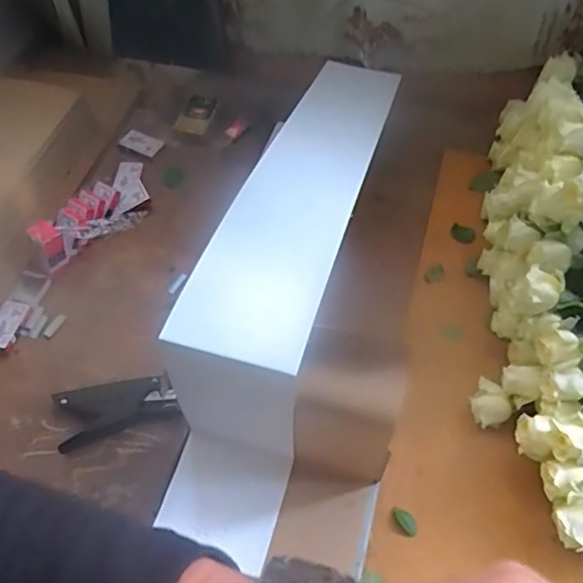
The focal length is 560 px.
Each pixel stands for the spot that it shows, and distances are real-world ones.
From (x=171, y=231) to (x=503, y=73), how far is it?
0.604 m

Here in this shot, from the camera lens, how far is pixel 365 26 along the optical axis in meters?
0.912

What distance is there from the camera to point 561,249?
62.8cm

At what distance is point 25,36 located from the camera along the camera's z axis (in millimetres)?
999

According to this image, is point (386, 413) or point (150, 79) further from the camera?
point (150, 79)

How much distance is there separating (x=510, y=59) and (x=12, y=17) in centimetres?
85.3

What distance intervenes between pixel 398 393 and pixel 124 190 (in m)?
0.538

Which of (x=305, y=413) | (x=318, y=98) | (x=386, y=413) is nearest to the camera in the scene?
(x=386, y=413)

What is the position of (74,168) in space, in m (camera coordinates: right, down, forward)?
(-0.330, -0.186, 0.847)

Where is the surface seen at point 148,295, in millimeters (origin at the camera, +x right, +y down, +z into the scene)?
(-201, 5, 781)

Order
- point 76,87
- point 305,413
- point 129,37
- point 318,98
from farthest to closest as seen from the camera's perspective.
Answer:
point 129,37, point 76,87, point 318,98, point 305,413

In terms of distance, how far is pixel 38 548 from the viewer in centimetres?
24.3

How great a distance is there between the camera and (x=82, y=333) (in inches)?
28.96

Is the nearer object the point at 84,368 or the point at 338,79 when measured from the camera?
the point at 84,368

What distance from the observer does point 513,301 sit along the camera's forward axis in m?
0.641

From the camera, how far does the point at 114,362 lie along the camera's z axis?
70.4 cm

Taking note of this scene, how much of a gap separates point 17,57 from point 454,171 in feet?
2.677

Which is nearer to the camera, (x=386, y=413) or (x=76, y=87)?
(x=386, y=413)

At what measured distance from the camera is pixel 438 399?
0.681m

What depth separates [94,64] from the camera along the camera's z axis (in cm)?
114.0

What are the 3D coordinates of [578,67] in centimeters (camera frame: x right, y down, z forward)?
(42.3, -33.1, 82.3)

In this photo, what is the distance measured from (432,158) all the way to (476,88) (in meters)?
0.172

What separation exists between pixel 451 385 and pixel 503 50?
563 millimetres
